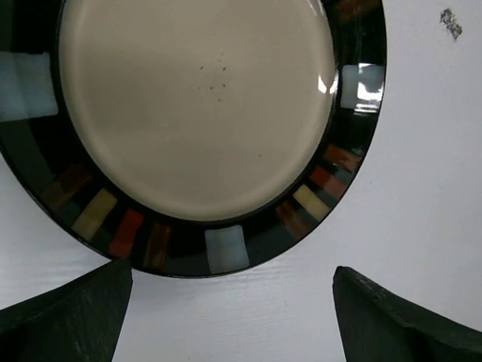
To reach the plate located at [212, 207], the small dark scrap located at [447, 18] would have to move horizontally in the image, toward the left.
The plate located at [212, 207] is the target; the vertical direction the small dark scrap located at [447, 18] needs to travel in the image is down.
